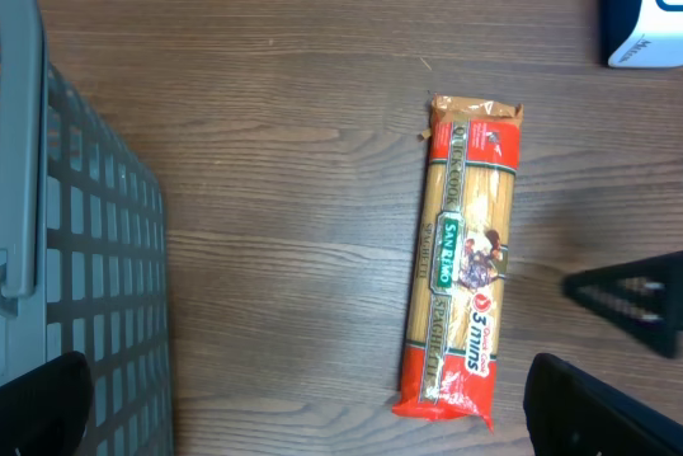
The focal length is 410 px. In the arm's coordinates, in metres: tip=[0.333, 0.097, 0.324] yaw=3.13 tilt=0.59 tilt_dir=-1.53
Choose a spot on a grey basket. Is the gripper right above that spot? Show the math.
Grey basket: pixel (31, 216)
Spot straight below the gripper: (312, 307)
Error right in the picture ~ -0.113 m
Error up in the picture ~ 0.047 m
Picture right, in the arm's axes = (cos(yaw), sin(yaw)) = (cos(3.13), sin(3.13)) = (-1.000, 0.012)
Picture up, in the arm's axes = (-sin(yaw), cos(yaw)) = (-0.012, -1.000)
Move = error right * picture right + error up * picture up = -0.113 * (-1.000, 0.012) + 0.047 * (-0.012, -1.000) = (0.112, -0.048) m
Goal = tip + move = (0.333, 0.097) + (0.112, -0.048) = (0.445, 0.049) m
Length of the move = sqrt(0.112**2 + (-0.048)**2) = 0.122 m
Lined up (within 0.02 m)? 0.122 >= 0.02, so no
